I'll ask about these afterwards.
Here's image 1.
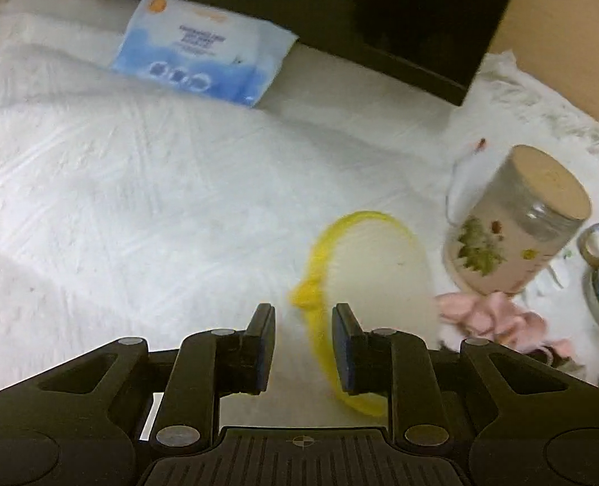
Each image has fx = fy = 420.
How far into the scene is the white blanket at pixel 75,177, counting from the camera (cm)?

21.9 cm

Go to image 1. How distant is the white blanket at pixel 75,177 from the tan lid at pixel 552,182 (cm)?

30.2 cm

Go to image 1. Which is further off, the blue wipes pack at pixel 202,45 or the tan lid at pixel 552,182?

The blue wipes pack

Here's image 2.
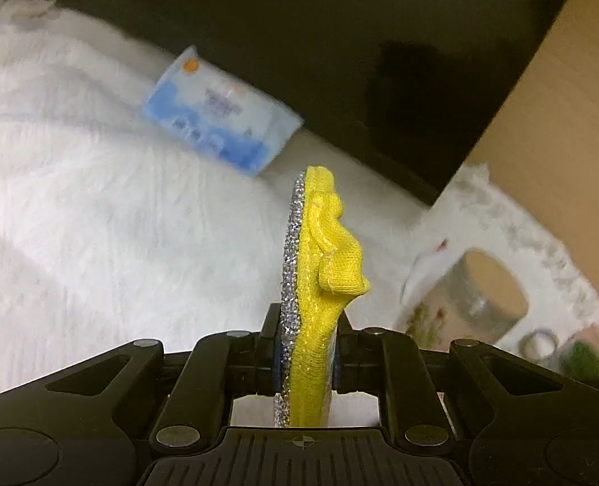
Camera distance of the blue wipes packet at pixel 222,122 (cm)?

35.5 cm

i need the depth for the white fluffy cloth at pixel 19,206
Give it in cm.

24.0 cm

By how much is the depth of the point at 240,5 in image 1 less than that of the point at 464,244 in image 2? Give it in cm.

15.0 cm

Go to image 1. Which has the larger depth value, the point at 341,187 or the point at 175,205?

The point at 341,187

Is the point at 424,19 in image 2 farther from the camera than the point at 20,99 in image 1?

Yes

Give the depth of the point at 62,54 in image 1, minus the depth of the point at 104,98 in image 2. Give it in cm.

-4.5 cm

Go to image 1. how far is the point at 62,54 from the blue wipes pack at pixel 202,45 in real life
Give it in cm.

11.2 cm

